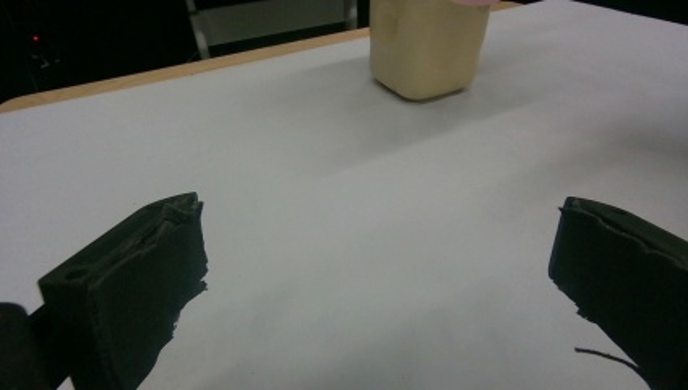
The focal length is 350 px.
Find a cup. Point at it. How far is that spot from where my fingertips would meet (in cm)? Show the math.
Where the fingertips would meet: pixel (374, 218), depth ≈ 11.4 cm
Cup: pixel (425, 44), depth ≈ 28.1 cm
Forward = object depth − fingertip depth = 28.1 − 11.4 = 16.7 cm
Right of the fingertips ≈ 5.6 cm
Down from the fingertips ≈ -12.8 cm
Straight-line distance = √(forward² + right² + down²) = √(16.7² + 5.6² + (-12.8)²) = 21.8 cm
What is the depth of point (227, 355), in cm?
15.3
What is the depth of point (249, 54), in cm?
47.9
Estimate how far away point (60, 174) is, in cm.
25.4
